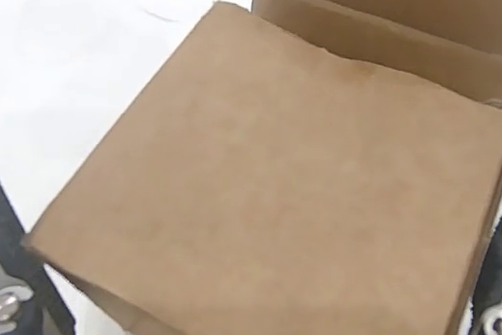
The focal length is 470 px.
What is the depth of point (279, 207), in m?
0.100
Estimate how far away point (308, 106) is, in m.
0.113
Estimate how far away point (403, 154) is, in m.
0.107
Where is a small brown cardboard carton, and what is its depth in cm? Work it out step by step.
Pixel: (285, 216)
Endpoints: (120, 117), (487, 241)
Span in pixels = √((487 − 120)² + (241 − 117)²) = 387 px
Real span ≈ 8.7 cm
Depth = focal length × real span ÷ span in pixels = 470 × 8.7 ÷ 387 = 10.6 cm
